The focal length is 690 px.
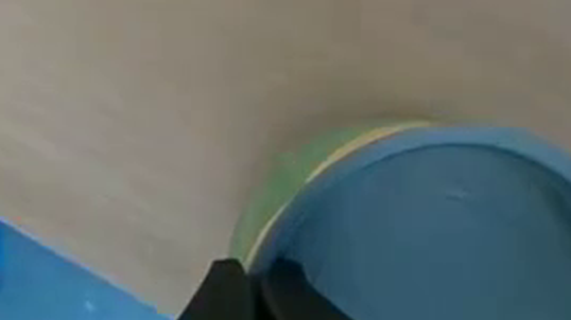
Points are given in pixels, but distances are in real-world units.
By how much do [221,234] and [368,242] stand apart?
43 mm

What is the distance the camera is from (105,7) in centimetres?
13.0

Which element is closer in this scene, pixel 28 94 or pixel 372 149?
pixel 372 149

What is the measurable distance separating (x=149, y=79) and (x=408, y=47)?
1.99 inches

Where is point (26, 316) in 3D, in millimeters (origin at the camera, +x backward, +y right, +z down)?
(-1157, -460, 278)

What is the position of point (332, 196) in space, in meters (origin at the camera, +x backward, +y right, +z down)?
(-0.111, 0.007, 0.006)

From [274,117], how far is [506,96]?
0.044 meters

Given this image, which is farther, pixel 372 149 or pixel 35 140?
pixel 35 140

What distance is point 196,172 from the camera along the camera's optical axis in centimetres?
14.3

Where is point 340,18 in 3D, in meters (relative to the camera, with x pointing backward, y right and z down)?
(-0.131, 0.010, -0.027)

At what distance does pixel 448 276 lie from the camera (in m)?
0.118

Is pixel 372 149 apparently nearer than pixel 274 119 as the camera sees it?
Yes

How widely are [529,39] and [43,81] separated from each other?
94 mm

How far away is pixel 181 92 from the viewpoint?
0.137 meters

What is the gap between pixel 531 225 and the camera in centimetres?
11.8

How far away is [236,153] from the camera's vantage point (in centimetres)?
14.2

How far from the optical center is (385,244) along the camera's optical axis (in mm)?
115

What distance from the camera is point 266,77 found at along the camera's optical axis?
0.445 feet

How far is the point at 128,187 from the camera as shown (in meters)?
0.145

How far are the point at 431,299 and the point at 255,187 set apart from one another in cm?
4.4

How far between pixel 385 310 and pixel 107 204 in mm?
64
